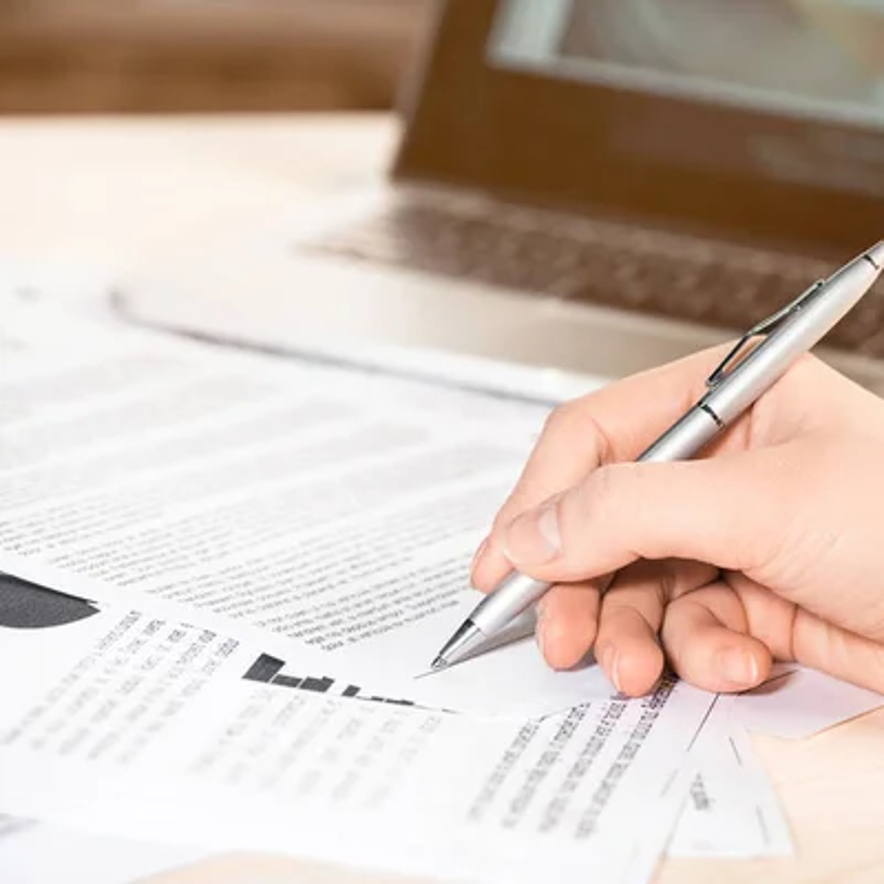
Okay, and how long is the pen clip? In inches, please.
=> 1.3 inches
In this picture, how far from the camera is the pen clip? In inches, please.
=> 21.6 inches
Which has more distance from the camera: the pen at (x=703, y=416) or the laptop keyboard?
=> The laptop keyboard
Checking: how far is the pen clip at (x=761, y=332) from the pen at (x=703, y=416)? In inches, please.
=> 0.9 inches
